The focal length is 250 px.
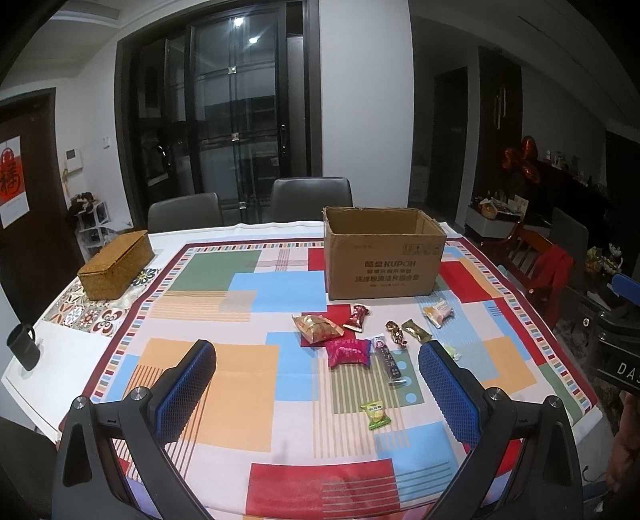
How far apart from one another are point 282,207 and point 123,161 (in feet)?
4.871

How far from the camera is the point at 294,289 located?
0.539 meters

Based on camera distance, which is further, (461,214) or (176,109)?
(461,214)

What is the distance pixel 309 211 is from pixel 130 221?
5.310 feet

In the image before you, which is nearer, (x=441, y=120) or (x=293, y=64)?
(x=293, y=64)

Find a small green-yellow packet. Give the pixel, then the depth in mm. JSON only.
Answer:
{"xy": [376, 415], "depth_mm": 278}

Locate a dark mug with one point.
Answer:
[24, 346]

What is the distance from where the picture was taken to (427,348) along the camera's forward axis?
100mm

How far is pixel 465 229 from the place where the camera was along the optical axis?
8.054 feet

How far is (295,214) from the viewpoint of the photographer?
1.112 metres

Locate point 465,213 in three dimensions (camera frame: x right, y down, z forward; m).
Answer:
(1.727, -0.683, 2.439)

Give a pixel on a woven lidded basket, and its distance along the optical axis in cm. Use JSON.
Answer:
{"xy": [116, 264], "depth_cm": 49.9}

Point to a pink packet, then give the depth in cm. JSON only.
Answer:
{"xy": [348, 352], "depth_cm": 35.6}

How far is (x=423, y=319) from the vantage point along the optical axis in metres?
0.444

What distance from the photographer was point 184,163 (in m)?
1.534

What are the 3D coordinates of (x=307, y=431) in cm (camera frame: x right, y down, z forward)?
(-1.3, 20.9, 27.4)

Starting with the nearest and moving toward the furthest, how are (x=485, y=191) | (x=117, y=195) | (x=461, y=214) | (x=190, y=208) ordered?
(x=190, y=208) < (x=117, y=195) < (x=485, y=191) < (x=461, y=214)

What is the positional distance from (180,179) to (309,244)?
149.3cm

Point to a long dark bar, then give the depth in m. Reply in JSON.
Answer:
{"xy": [390, 362], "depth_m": 0.348}

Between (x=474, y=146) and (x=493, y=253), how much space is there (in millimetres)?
2009

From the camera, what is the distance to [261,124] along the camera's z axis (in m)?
1.393

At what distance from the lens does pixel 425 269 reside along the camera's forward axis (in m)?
0.462

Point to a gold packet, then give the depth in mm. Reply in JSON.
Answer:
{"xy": [317, 329], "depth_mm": 389}
